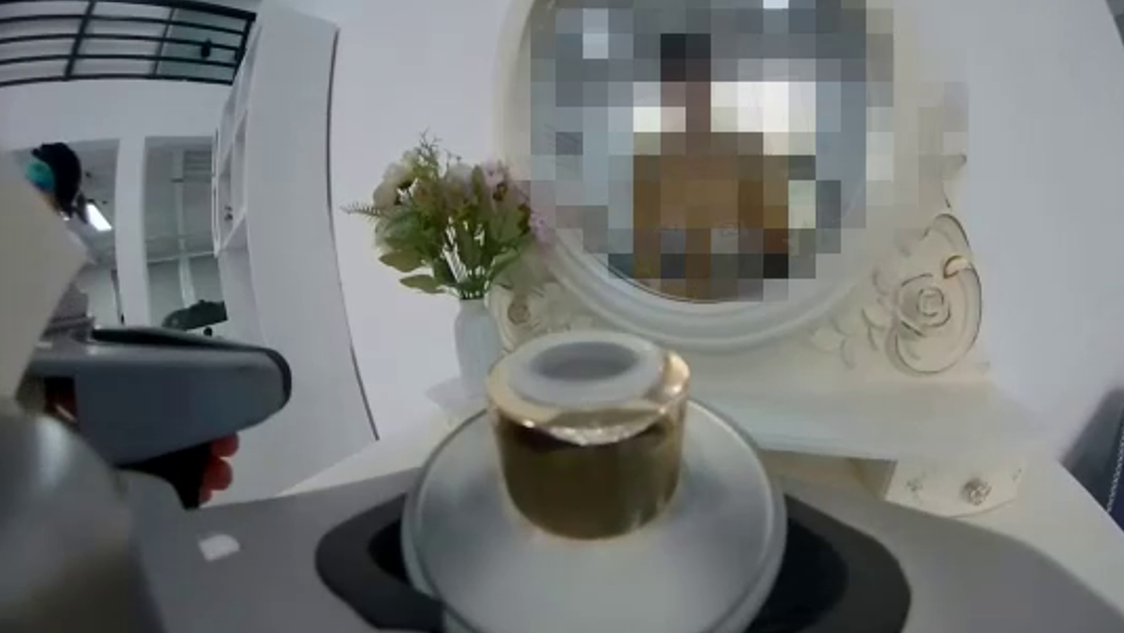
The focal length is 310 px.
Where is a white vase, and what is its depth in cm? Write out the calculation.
Position in the image: (479, 344)
Opposite edges: (479, 300), (479, 393)
Apparent size = 393 - 300 = 93 px
Actual size ≈ 11.9 cm
Distance = focal length × actual size / apparent size = 310 × 11.9 / 93 = 39.7 cm
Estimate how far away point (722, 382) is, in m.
0.370
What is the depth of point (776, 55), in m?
0.281
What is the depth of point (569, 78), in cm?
37.4
